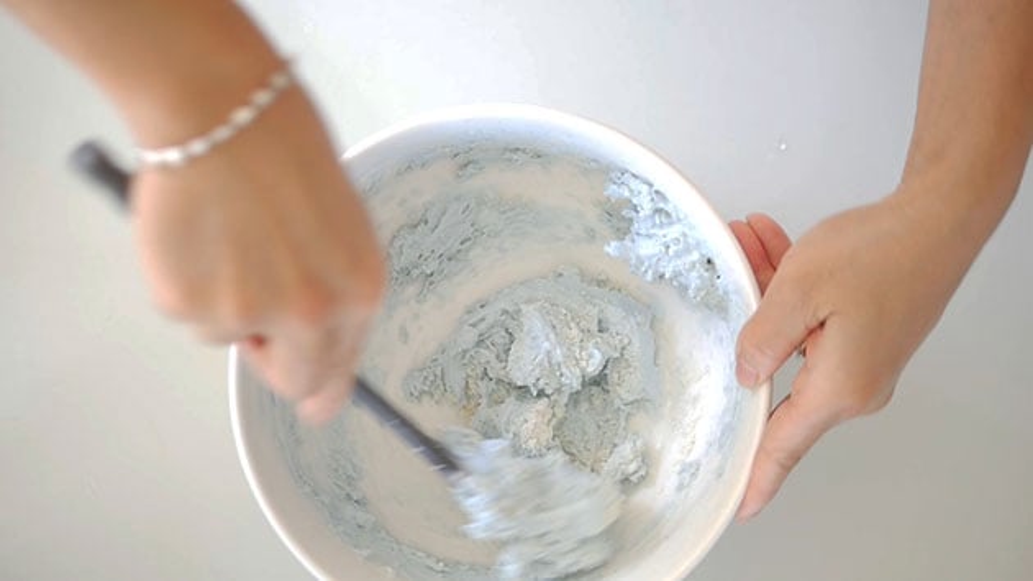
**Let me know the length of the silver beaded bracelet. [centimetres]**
Looks like 6.0 cm.

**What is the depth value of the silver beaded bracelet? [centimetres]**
About 54.0 cm.

